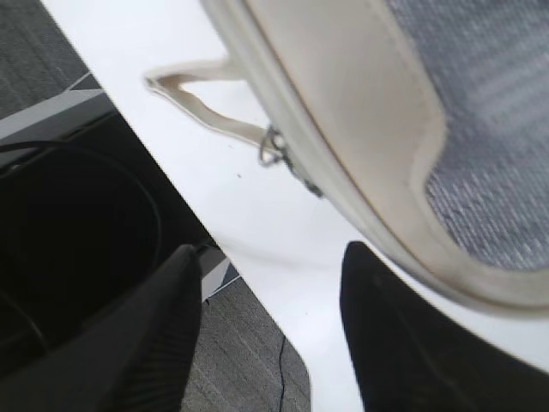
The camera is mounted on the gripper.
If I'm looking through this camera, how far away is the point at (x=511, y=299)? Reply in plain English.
It's 109 millimetres away.
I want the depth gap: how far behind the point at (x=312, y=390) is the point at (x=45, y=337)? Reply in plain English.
The point at (x=45, y=337) is farther by 107 millimetres.
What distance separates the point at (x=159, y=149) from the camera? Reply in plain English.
Close to 244 millimetres.
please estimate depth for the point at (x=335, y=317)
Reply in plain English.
Roughly 253 millimetres from the viewpoint.
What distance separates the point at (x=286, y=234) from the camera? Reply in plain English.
Close to 245 millimetres.
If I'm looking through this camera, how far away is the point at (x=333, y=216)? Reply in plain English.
Roughly 240 millimetres from the viewpoint.
